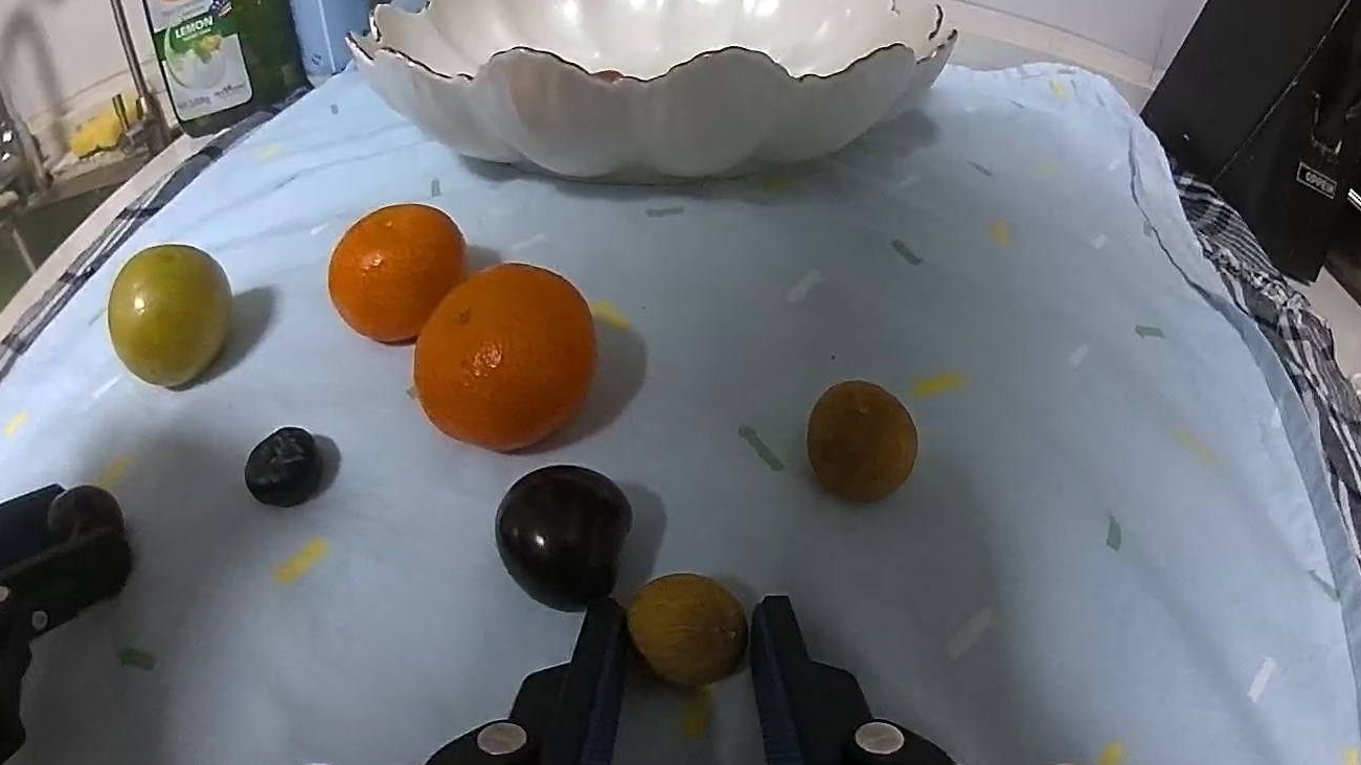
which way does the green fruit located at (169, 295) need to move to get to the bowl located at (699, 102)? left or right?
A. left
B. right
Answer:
B.
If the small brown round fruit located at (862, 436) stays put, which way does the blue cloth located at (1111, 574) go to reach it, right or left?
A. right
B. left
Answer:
B.
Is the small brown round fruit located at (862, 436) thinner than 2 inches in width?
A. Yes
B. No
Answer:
A.
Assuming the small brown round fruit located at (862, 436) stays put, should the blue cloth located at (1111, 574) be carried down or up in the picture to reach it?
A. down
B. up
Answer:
B.
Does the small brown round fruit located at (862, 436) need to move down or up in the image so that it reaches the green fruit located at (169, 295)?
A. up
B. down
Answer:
A.
